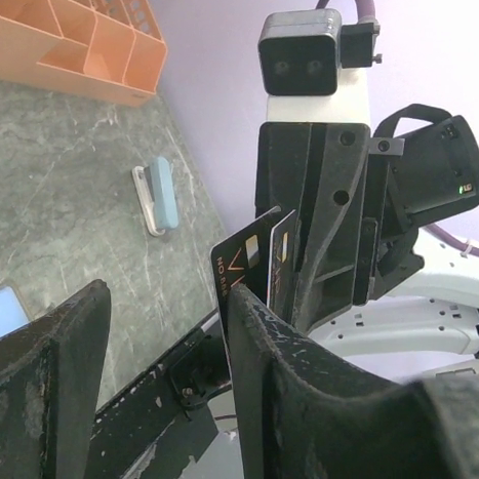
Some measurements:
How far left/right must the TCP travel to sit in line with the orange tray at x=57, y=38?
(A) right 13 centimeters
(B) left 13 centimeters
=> B
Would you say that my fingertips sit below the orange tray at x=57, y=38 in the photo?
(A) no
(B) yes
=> B
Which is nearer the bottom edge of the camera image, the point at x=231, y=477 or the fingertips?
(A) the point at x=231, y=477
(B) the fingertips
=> A
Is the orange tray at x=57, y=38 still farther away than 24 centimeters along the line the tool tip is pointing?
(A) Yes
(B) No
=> A
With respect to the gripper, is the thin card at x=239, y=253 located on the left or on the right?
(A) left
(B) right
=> B
